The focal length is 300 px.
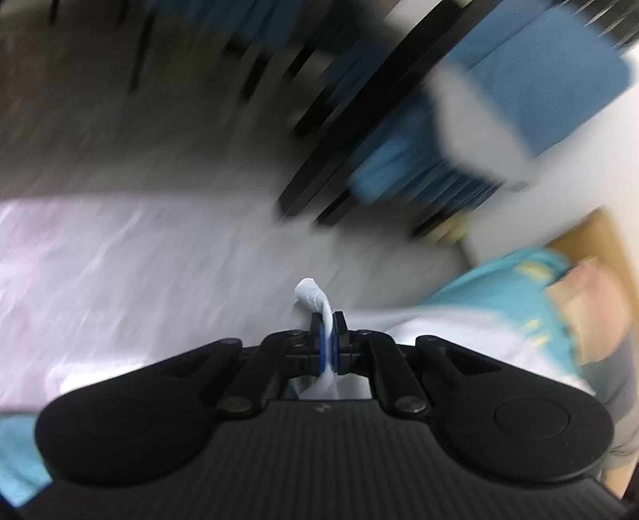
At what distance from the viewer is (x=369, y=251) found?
2.673 feet

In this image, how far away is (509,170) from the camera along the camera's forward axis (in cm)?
51.2

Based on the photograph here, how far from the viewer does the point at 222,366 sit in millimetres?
75

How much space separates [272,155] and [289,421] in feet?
2.669

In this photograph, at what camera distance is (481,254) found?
2.820 feet

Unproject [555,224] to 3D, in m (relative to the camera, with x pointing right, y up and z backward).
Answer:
(0.668, 0.091, -0.666)

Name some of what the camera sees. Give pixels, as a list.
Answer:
- garment (316,302)

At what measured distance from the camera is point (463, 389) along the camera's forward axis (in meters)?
0.061

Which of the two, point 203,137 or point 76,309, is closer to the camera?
point 76,309

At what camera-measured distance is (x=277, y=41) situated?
1.809 feet

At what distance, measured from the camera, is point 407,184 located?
51.9 cm

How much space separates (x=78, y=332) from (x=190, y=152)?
0.485 m

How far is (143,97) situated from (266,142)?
398mm

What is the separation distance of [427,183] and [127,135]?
688 millimetres

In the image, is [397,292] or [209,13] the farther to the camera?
[397,292]

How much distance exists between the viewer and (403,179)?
1.648 ft

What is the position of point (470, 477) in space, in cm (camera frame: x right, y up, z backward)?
(2.6, -3.9, -3.7)

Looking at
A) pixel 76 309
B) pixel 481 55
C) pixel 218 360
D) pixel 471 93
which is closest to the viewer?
pixel 218 360
